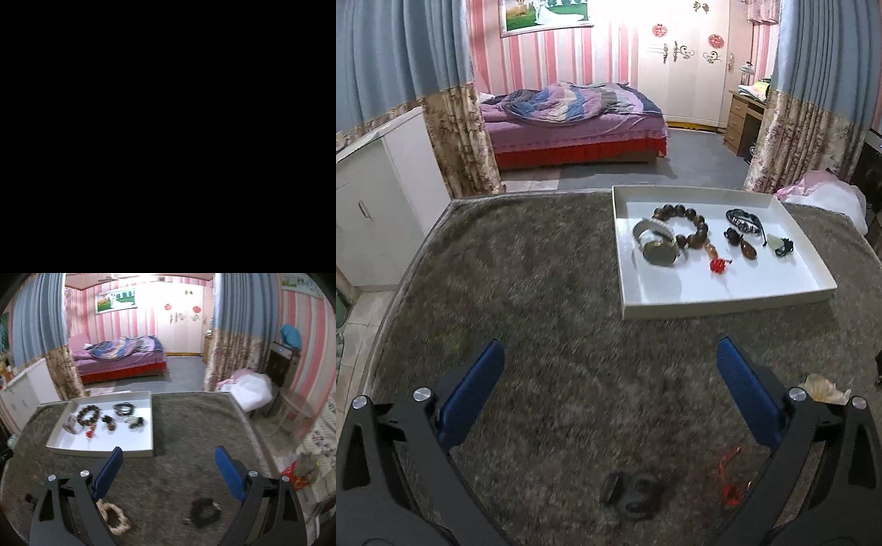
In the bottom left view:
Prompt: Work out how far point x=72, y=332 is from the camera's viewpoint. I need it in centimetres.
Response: 235.0 cm

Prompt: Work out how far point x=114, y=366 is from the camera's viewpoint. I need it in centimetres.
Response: 199.3 cm

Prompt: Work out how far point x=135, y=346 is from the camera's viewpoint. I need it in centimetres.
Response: 205.8 cm

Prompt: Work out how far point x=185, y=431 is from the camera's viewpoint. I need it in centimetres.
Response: 35.7 cm

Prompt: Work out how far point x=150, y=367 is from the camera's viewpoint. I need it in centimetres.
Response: 212.9 cm

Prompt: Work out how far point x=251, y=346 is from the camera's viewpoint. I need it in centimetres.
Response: 130.7 cm

